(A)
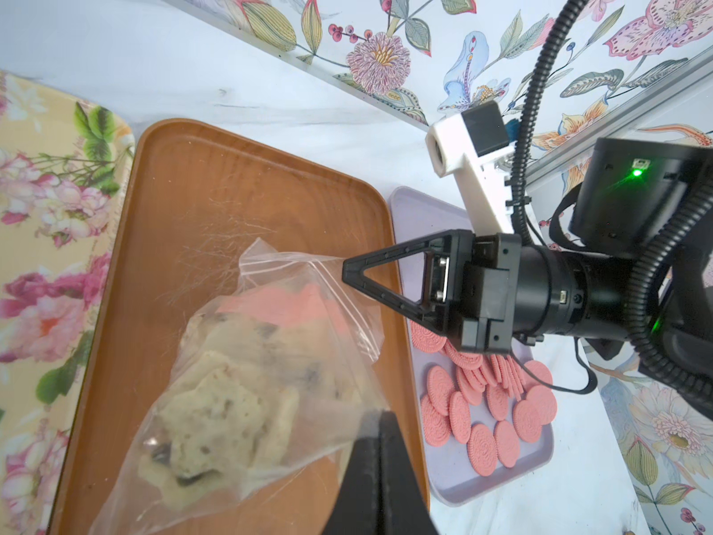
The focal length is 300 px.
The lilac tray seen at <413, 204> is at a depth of 37.6 cm.
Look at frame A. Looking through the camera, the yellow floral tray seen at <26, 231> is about 17.9 cm away.
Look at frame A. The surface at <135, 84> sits 24.3 cm from the camera.
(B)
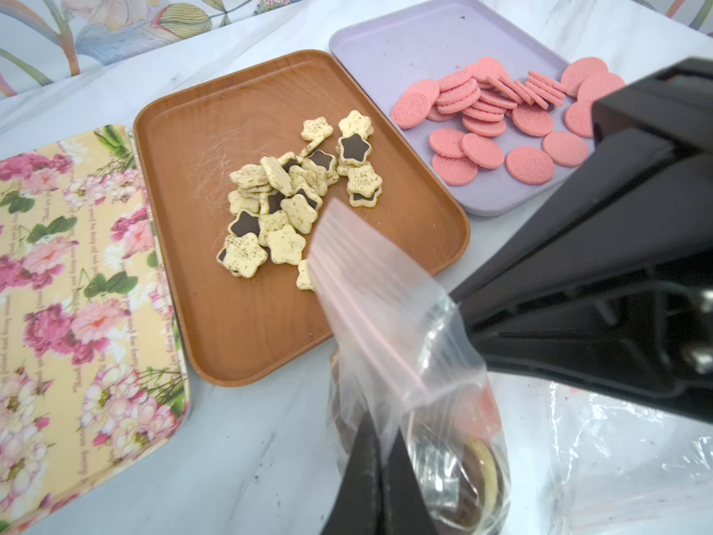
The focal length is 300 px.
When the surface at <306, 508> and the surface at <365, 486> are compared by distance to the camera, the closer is the surface at <365, 486>.
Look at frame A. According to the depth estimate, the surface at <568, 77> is 45.7 cm from the camera.
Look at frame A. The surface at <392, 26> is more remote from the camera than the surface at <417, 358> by 6.1 cm.
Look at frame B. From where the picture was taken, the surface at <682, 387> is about 6.8 cm away.
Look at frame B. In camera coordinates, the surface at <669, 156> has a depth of 6.1 cm.
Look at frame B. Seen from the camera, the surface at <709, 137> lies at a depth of 5.7 cm.
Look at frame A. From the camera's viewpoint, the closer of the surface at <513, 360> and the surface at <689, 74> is the surface at <513, 360>.
